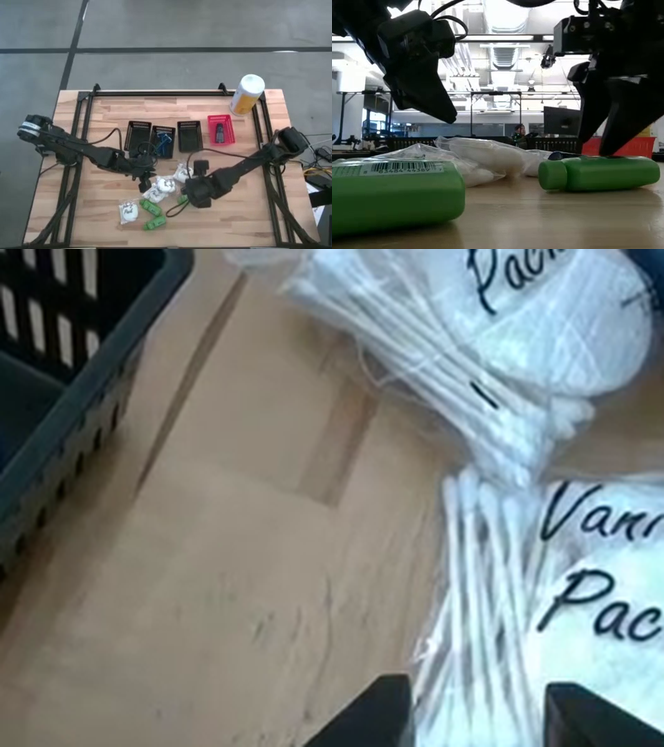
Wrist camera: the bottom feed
<question>What's the camera's distance to pixel (x=306, y=490)? Answer in mm.</question>
<answer>198 mm.</answer>
<question>how far is pixel (x=413, y=530) from pixel (x=443, y=536) in real life
Answer in mm.</question>
<answer>~7 mm</answer>
<question>What margin of depth does pixel (x=200, y=550) have over pixel (x=627, y=596)? Answer in mm.</question>
<answer>It's 25 mm farther away.</answer>
